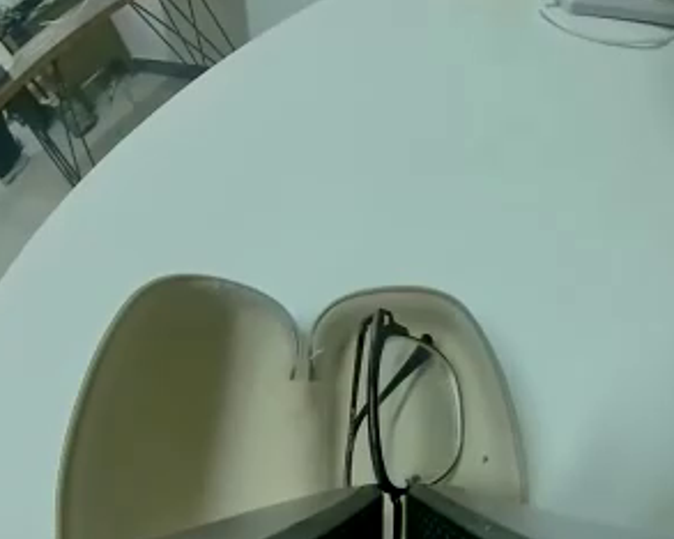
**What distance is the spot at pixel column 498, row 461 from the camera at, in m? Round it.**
0.12 m

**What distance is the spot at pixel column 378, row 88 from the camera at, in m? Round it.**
0.26 m

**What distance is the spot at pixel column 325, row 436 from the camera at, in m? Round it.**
0.13 m

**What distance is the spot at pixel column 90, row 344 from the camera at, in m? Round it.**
0.20 m

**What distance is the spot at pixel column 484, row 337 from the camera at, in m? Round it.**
0.14 m

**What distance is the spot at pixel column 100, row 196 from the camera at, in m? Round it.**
0.27 m

